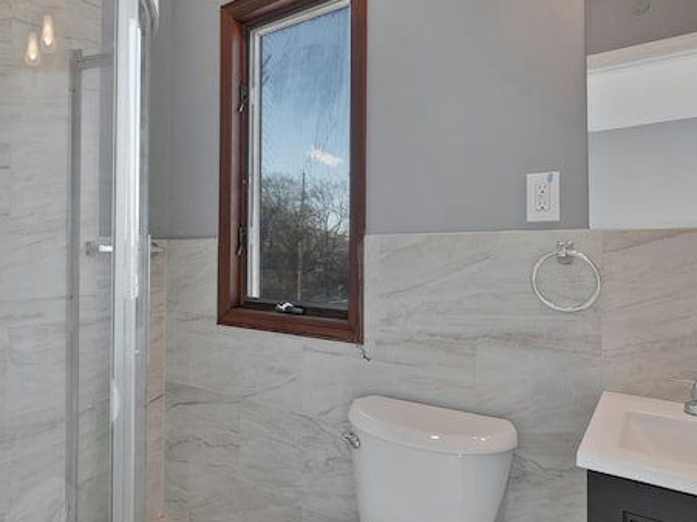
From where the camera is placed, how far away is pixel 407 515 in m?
1.18

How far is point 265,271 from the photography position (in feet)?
6.46

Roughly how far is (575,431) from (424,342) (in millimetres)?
435

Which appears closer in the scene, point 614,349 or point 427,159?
point 614,349

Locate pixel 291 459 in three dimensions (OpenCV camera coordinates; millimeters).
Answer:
(-197, 686, 1706)

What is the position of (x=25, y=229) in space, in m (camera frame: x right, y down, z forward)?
(-0.77, -0.08, 1.17)

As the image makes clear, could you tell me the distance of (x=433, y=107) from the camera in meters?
1.42

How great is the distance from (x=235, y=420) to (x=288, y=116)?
3.90ft

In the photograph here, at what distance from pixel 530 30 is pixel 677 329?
0.81m

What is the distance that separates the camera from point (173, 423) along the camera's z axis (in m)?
2.10

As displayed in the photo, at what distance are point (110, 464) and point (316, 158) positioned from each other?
1166 millimetres

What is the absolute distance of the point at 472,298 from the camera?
133 centimetres

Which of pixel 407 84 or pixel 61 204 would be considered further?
pixel 407 84

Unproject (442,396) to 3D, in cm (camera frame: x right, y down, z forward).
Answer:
(26, 38, 137)

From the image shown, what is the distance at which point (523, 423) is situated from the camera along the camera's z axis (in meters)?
1.25

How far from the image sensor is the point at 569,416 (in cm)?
120

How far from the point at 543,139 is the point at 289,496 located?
4.60 feet

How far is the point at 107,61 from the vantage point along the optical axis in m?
1.22

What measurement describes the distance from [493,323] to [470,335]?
0.24 feet

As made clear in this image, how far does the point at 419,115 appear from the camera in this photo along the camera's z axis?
1.44m

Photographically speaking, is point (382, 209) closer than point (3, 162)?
No
